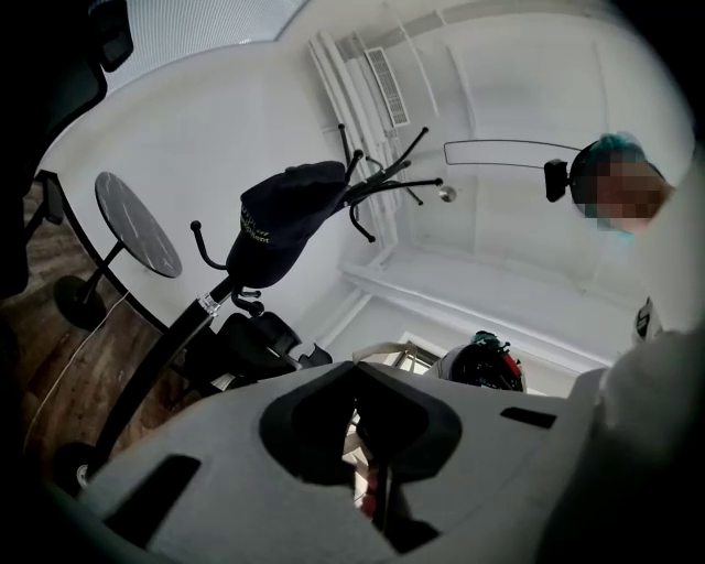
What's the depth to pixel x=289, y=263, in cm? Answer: 28
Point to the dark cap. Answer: x=283, y=215
